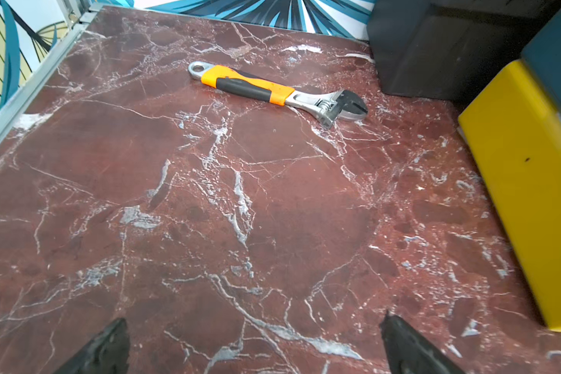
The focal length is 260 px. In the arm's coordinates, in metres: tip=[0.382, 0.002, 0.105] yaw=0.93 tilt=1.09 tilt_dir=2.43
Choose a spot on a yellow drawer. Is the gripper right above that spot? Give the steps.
Yellow drawer: at (560, 208)
Spot straight below the gripper: (239, 348)
Offset right in the image: about 0.230 m
Offset up in the image: about 0.079 m
Image right, in the arm's axes = (cos(yaw), sin(yaw)) = (cos(0.93), sin(0.93)) = (0.598, 0.802)
Image up, in the arm's axes = (-sin(yaw), cos(yaw)) = (-0.802, 0.598)
Move = offset right * image right + offset up * image up = 0.230 * (0.598, 0.802) + 0.079 * (-0.802, 0.598) = (0.074, 0.232) m
Target = tip + move = (0.382, 0.002) + (0.074, 0.232) = (0.456, 0.234) m
Distance to move = sqrt(0.074^2 + 0.232^2) = 0.244 m
Lined up (within 0.02 m)? 0.244 >= 0.02, so no
